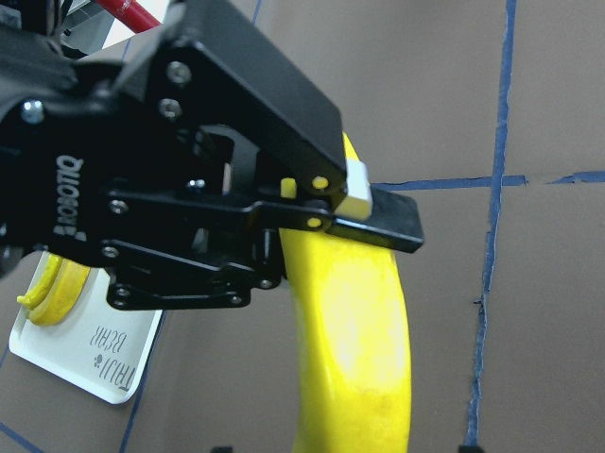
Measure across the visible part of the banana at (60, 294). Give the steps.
Actual size ≈ 4.1 cm
Endpoints: (51, 288), (73, 303)
Size in pixels = √((73 − 51)² + (303 − 288)²) = 27 px
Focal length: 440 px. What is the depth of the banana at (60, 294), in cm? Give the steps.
Depth = focal length × actual size ÷ size in pixels = 440 × 4.1 ÷ 27 = 66.8 cm
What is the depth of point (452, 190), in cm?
41.4
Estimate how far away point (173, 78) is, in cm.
11.9
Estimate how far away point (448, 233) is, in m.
0.400
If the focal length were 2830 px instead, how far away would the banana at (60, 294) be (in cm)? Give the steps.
Depth = focal length × actual size ÷ size in pixels = 2830 × 4.1 ÷ 27 = 429.7 cm
